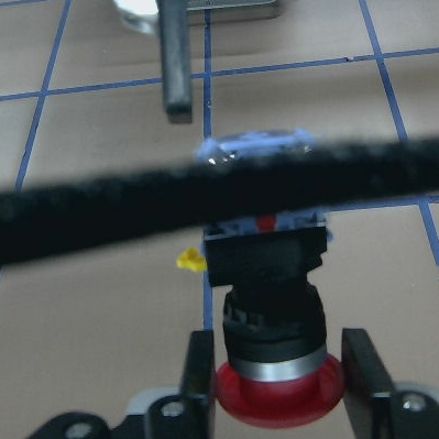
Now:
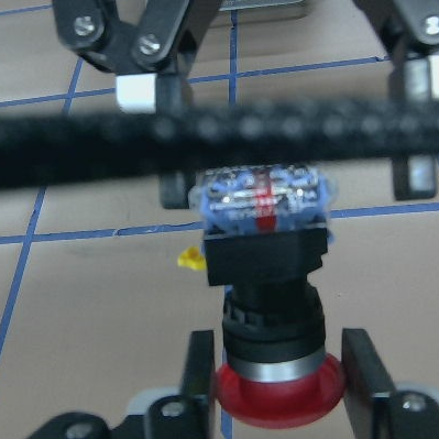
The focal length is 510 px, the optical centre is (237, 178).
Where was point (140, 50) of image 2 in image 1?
moved
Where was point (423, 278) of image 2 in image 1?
[392, 270]
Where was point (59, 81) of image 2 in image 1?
[32, 79]
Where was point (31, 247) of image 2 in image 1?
hidden
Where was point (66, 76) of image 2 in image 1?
[39, 73]
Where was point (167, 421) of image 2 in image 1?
on the gripper
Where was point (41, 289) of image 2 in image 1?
[19, 288]
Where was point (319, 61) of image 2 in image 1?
[291, 60]
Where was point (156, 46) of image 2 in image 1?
moved
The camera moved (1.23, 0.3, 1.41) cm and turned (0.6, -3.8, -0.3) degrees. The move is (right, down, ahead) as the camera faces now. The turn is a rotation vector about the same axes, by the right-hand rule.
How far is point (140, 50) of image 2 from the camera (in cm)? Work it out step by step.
In image 1: it moved, so can't triangulate
Depth ≈ 13.9 cm
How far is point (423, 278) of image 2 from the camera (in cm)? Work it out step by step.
In image 1: (392, 270)
Lens distortion: small
Without the rotation = (392, 270) rotated by (-0.6, 3.8, 0.3) degrees = (430, 279)
Shift in x = 430 - 423 = 7 px, too small to triangulate
Depth ≈ 49.2 cm
